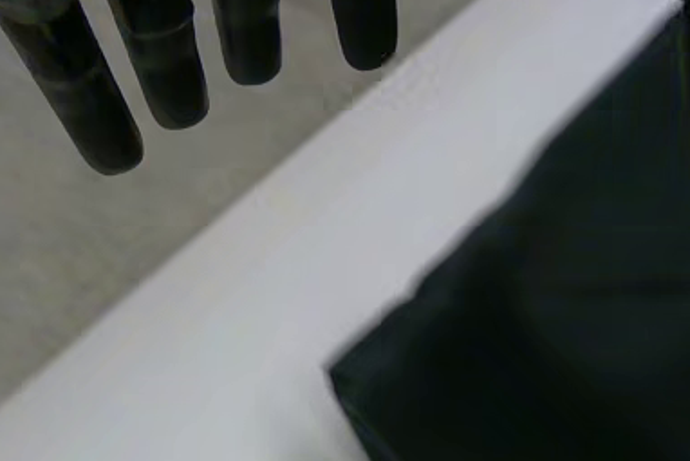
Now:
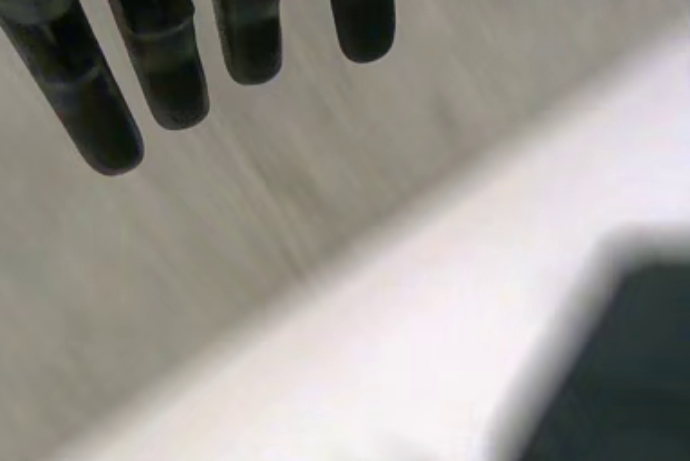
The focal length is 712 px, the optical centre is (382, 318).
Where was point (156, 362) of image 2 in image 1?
[185, 220]
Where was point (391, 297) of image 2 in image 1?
[446, 106]
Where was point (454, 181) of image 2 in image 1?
out of view
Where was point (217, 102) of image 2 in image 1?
out of view
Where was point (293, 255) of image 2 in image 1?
[322, 89]
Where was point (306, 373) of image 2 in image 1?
[361, 194]
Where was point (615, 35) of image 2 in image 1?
out of view
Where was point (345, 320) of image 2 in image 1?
[397, 138]
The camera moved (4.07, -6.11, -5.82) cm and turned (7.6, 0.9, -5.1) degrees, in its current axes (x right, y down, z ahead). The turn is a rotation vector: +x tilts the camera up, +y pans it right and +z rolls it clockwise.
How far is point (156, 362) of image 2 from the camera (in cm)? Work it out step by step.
In image 1: (185, 220)
Lens distortion: small
Corrected for the turn = (185, 220) rotated by (-7.6, -0.9, 5.1) degrees = (180, 297)
Disparity in y = 297 - 362 = -65 px
Pixels from centre = 297 - 318 = -21 px
Depth = (focal length * move down - pixels from centre * move ahead) / disparity = (712 * (-6.11) - (-21) * (-5.82)) / (-65) = (-4350.32 - 122.22) / (-65) = -4472.54 / (-65) = 68.8 cm
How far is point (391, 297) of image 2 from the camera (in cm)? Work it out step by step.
In image 1: (446, 106)
Lens distortion: small
Corrected for the turn = (446, 106) rotated by (-7.6, -0.9, 5.1) degrees = (447, 211)
Disparity in y = 211 - 297 = -86 px
Pixels from centre = 211 - 318 = -107 px
Depth = (focal length * move down - pixels from centre * move ahead) / disparity = (712 * (-6.11) - (-107) * (-5.82)) / (-86) = (-4350.32 - 622.74) / (-86) = -4973.06 / (-86) = 57.8 cm
